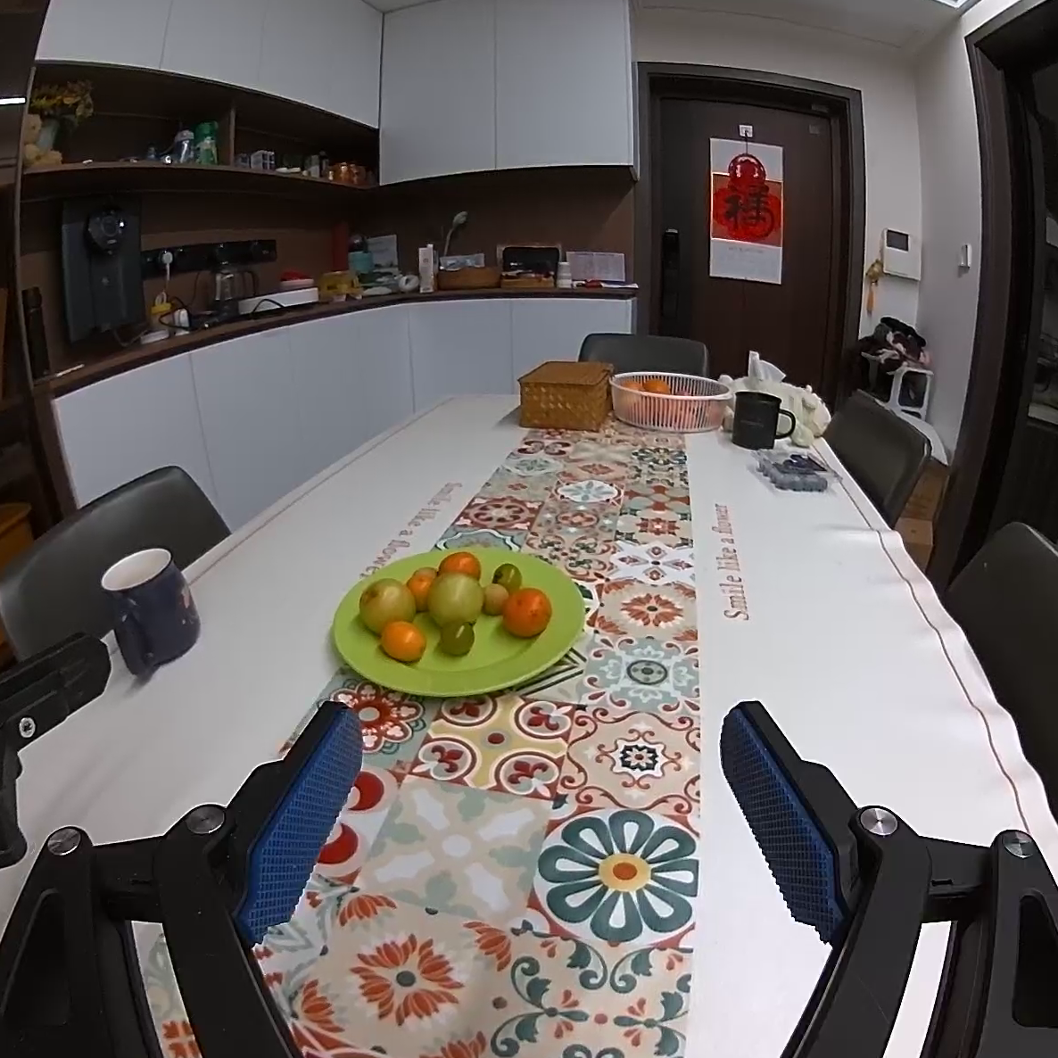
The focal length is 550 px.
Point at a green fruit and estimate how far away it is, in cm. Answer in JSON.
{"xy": [456, 599], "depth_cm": 45.7}
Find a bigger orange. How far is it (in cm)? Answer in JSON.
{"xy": [525, 610], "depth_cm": 45.0}
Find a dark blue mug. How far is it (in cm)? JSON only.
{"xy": [149, 594], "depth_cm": 39.6}
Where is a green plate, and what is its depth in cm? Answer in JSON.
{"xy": [500, 658], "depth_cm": 44.0}
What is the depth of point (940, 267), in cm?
153.8
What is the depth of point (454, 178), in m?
1.82
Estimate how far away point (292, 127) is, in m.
1.41
